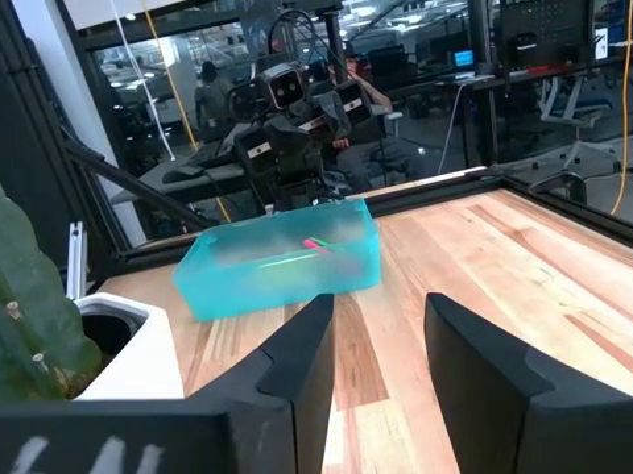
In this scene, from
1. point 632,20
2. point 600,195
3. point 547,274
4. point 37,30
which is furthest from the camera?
point 37,30

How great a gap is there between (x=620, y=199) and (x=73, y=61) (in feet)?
13.774

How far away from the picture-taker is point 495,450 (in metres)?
0.067

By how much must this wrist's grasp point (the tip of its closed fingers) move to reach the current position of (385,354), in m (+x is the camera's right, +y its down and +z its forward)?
(0.047, 0.091, 0.286)

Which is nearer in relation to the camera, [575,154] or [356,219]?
[356,219]

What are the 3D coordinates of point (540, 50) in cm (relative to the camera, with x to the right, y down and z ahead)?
(118.4, -98.9, 217.1)

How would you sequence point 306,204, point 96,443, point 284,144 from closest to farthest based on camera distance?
point 96,443
point 284,144
point 306,204

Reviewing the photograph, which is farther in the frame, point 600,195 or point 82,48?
point 82,48

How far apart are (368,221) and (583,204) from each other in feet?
1.031

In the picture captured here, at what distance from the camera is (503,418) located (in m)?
0.064

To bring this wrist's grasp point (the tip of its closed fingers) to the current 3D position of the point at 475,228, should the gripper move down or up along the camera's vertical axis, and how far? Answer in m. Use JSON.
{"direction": "up", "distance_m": 0.031}

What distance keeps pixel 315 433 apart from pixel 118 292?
27.29 inches

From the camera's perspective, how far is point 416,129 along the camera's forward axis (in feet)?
11.259

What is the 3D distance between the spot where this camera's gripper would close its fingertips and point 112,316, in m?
0.228

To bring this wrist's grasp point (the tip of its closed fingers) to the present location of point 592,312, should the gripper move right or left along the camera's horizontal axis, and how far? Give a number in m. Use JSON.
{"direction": "right", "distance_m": 0.238}

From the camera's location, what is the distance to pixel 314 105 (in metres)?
0.556

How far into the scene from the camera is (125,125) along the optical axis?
12.417 ft

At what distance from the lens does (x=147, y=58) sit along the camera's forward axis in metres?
3.415

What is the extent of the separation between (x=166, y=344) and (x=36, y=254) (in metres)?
0.082

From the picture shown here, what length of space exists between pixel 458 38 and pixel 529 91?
0.757 meters

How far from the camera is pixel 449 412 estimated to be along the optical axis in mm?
86

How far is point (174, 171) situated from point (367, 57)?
8.812ft

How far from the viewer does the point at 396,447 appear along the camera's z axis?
294 mm

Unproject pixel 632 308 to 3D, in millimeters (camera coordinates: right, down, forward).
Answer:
(290, 66, 370)

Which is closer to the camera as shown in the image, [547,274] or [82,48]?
[547,274]

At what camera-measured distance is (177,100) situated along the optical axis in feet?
11.491

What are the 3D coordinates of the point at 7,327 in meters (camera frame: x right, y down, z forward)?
(-0.143, 0.042, 0.206)
